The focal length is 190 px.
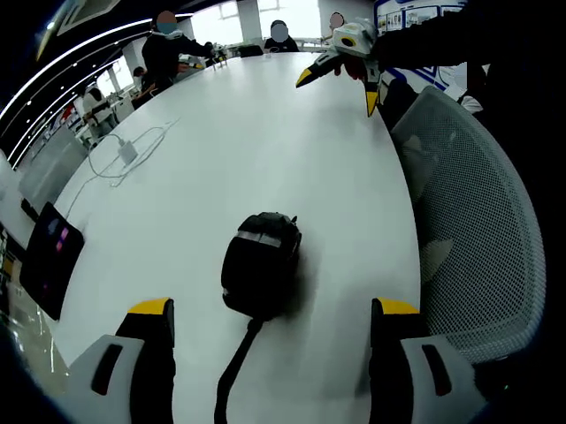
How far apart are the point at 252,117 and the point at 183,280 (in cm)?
37.9

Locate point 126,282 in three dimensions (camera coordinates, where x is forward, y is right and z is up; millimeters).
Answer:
(193, -221, -99)

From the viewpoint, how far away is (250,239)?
121 mm

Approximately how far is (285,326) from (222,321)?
66 mm

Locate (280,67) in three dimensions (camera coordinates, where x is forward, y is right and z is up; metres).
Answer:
(0.787, 0.018, 0.801)

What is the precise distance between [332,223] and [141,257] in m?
0.272

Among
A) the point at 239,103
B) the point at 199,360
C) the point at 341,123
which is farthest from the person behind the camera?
the point at 239,103

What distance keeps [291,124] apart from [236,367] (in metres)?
0.423

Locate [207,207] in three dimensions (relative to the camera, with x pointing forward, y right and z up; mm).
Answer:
(255, -100, 11)

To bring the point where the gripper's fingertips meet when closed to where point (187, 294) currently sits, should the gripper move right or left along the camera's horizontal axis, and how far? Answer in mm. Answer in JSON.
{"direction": "left", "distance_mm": 109}

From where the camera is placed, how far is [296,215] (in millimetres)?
236

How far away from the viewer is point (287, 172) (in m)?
0.281

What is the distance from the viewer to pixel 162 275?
20.0cm

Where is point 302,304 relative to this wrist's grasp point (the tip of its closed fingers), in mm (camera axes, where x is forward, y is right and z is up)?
(60, 22, -34)

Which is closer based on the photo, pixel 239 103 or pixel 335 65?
pixel 335 65

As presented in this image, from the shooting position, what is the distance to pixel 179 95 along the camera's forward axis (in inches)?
26.87

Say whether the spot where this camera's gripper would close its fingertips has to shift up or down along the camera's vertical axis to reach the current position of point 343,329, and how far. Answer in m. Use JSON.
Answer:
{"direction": "down", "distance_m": 0.059}

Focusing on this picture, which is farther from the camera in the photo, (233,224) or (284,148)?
(284,148)

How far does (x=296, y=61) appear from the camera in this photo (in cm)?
90.8

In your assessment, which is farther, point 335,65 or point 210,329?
point 335,65

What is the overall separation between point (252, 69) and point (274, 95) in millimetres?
575

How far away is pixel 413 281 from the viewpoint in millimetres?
172

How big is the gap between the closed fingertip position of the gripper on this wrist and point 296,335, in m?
0.076

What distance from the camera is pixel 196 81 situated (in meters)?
0.824

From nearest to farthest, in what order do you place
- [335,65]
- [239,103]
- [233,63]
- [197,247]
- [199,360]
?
[199,360], [197,247], [335,65], [239,103], [233,63]

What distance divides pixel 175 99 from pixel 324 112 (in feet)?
2.312

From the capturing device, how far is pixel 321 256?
8.02 inches
